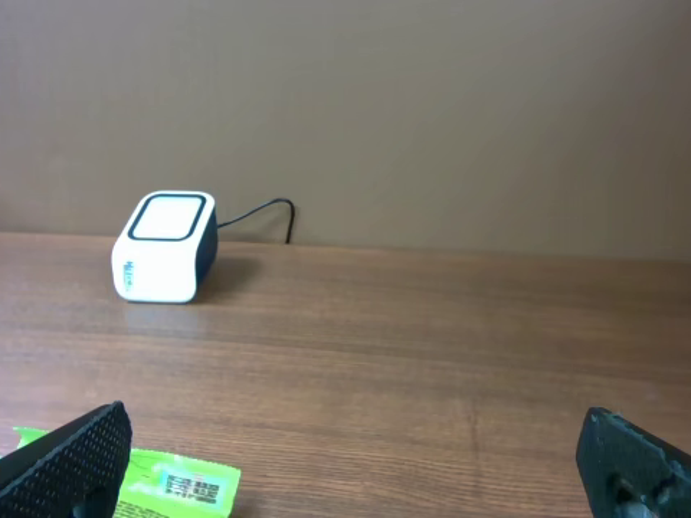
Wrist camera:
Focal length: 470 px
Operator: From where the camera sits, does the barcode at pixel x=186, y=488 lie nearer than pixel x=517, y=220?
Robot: Yes.
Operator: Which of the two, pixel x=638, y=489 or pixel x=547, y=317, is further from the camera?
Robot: I'd go with pixel x=547, y=317.
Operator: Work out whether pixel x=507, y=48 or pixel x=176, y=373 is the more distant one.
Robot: It would be pixel x=507, y=48.
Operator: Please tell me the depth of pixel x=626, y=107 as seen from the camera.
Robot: 53.0 cm or so.
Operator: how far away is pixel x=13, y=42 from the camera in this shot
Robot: Maybe 56.3 cm.
